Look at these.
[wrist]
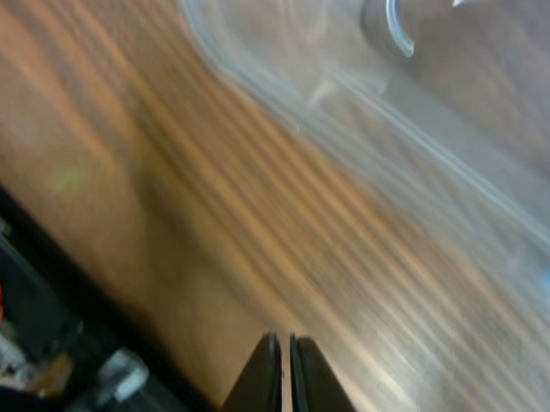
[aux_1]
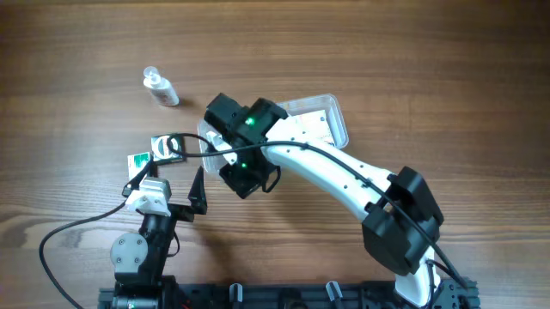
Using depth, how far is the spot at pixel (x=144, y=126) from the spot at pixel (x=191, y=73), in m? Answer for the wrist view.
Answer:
0.040m
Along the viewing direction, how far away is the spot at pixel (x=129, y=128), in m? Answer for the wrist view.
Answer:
0.211m
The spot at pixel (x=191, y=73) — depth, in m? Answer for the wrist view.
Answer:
0.185m
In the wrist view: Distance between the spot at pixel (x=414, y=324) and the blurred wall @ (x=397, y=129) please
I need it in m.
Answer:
0.096m
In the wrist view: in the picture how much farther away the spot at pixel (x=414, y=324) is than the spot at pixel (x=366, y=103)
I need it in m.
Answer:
0.030m
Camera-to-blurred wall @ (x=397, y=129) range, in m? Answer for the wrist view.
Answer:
0.160m
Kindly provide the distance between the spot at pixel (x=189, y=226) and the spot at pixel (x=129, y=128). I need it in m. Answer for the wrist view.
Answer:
0.060m
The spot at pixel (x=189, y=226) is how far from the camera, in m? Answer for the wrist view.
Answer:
0.220m
